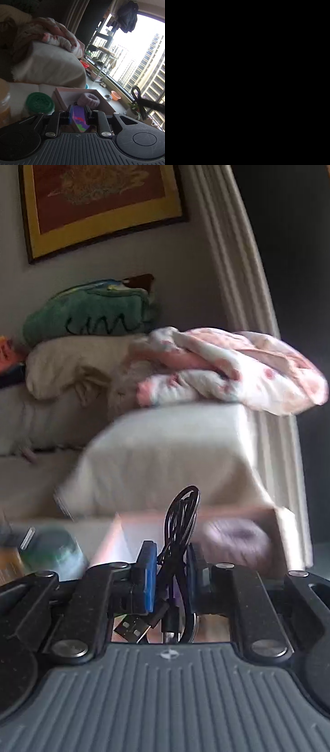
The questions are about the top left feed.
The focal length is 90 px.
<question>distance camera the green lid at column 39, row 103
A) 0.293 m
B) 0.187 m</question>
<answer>B</answer>
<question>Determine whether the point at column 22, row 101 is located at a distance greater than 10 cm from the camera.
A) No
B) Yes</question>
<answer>B</answer>
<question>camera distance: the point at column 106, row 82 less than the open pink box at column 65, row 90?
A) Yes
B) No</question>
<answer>B</answer>
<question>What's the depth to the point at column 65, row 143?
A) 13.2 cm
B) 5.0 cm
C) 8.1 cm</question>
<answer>B</answer>
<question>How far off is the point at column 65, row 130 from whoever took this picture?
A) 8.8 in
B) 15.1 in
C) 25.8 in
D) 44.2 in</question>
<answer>A</answer>
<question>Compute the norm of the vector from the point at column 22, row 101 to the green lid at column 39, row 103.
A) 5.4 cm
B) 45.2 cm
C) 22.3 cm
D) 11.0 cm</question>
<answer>D</answer>
